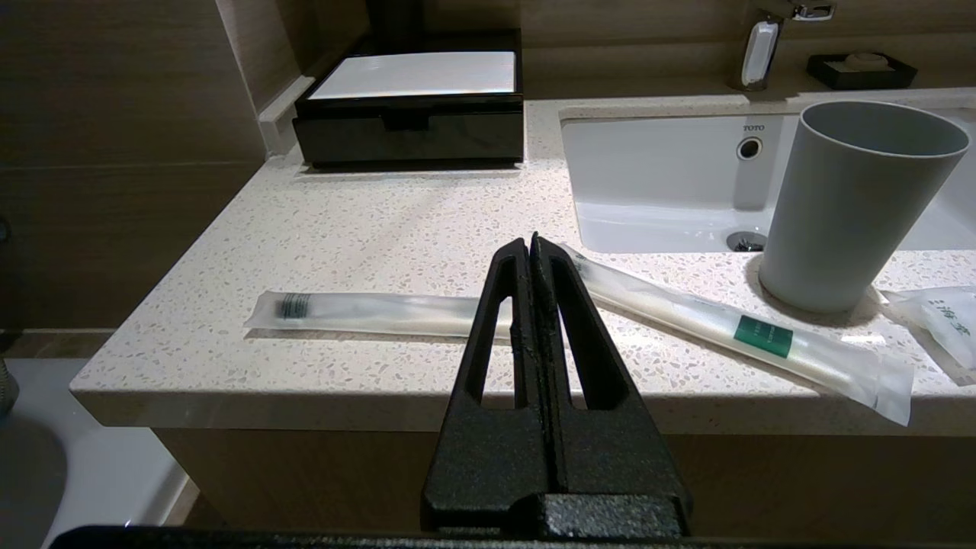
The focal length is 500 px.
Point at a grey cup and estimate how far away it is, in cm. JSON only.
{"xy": [882, 184], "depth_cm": 24.3}
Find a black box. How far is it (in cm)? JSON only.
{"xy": [459, 130], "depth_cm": 45.6}
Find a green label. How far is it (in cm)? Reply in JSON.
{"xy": [757, 332], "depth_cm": 27.8}
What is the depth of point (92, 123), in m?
0.512
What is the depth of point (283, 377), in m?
0.290
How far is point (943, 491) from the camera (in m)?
0.334
